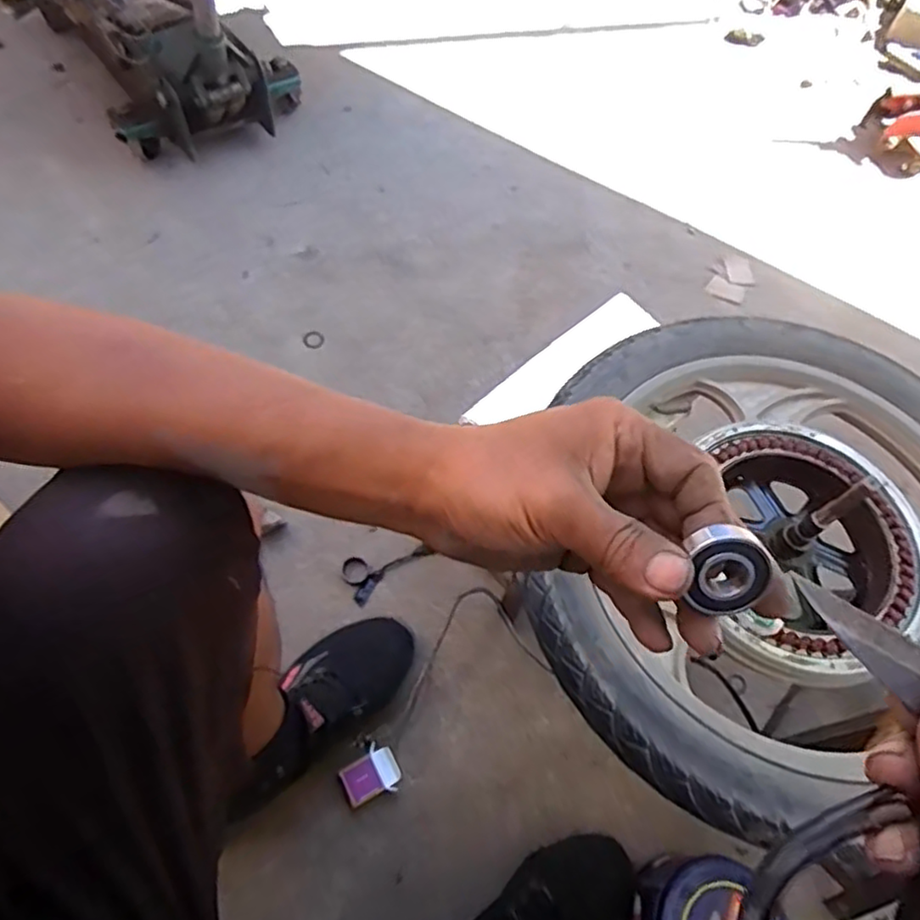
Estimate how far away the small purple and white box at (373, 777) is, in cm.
69.7
